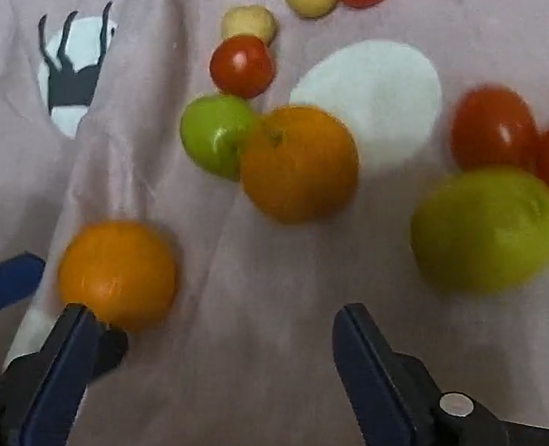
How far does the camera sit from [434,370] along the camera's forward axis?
13.1cm

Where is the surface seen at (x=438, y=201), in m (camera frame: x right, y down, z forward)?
(0.046, -0.006, 0.127)

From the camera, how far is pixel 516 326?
125 millimetres

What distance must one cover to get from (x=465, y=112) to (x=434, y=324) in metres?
0.066

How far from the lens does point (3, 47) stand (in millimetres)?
278

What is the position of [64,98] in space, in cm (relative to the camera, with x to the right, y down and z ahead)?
(-12.2, -7.3, 25.1)

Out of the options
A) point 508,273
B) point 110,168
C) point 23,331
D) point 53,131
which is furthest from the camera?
point 53,131

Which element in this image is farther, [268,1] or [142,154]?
[268,1]

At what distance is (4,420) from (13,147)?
0.246 m

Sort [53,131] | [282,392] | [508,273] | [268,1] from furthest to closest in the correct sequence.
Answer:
[53,131] → [268,1] → [282,392] → [508,273]

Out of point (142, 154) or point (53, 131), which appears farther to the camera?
point (53, 131)

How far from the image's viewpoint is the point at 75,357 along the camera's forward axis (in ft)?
0.311

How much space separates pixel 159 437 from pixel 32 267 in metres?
0.088

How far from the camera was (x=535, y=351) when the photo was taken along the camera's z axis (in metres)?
0.119

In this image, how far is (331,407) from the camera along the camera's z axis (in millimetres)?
139

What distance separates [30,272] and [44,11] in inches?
6.67

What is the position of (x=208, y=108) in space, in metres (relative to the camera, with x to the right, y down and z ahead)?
(-0.026, -0.046, 0.186)

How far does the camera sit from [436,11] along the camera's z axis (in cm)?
19.0

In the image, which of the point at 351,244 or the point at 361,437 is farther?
the point at 351,244

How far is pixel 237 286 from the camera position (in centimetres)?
17.4

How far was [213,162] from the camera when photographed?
18.7cm

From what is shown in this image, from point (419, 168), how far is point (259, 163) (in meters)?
0.058

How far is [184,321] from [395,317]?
0.260ft
